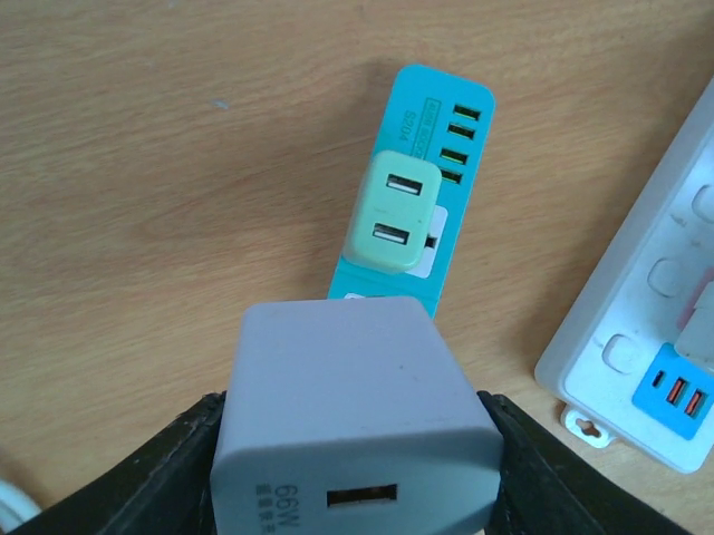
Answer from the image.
### How do pixel [391, 516] and pixel [555, 197] compare, which is closer to the camera?
Pixel [391, 516].

### How far do you reckon pixel [374, 444] is from pixel [555, 197]?
20 centimeters.

### In terms of depth, which comes first from the camera: pixel [235, 505] or pixel [87, 89]?
Pixel [235, 505].

### Taking 18 centimeters as the threshold, is pixel [474, 485] beyond it from the camera?
No.

### Estimate how far from the lens pixel [617, 120] is.
24 centimeters.

